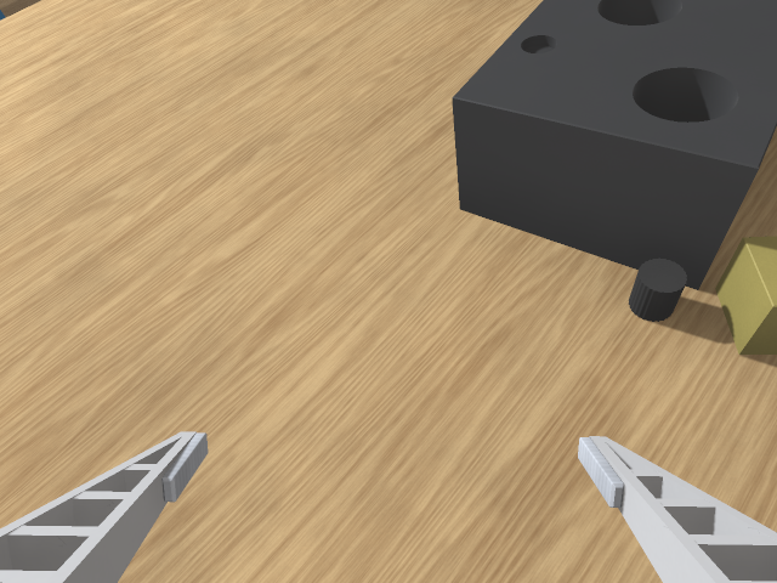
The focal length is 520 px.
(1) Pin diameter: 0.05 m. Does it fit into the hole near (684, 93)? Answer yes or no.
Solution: No.
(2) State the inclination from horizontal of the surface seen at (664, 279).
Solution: 0 deg.
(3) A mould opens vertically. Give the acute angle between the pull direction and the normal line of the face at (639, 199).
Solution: 90 deg.
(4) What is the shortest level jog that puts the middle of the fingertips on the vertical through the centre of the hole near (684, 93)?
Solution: 0.17 m.
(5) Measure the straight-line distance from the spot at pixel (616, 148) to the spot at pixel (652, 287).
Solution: 0.05 m.
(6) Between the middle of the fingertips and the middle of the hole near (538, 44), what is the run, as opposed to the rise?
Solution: 0.19 m.
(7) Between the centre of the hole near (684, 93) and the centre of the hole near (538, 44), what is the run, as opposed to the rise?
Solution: 0.07 m.
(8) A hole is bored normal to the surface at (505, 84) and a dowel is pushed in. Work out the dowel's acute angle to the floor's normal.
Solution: 0 deg.
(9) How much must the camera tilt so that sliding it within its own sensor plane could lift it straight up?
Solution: 51 deg.
